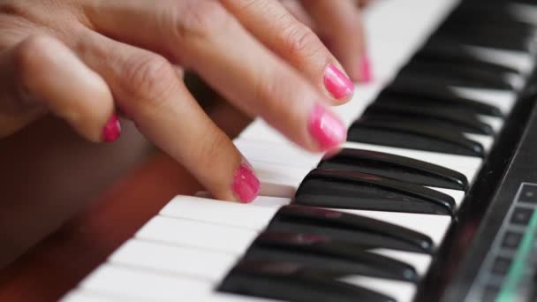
The distance from the white piano key near <239, 211> to the black piano key near <328, 257> is 5 centimeters.
The range offset of the spot at <86, 188> beyond the white piano key near <239, 211> is 11 centimeters.
The black piano key near <328, 257> appears at a camera distance of 45 centimeters.
The camera's distance to the spot at <10, 245> comes out to 54 centimeters.
The spot at <0, 119> sits 49 centimeters from the camera.
In this image, the depth of the spot at <139, 252> is roughly 45 centimeters.
The spot at <10, 245> and the spot at <86, 188> sit about 6 centimeters from each other.
The distance of the spot at <0, 119> from the spot at <139, 252> is about 10 centimeters.
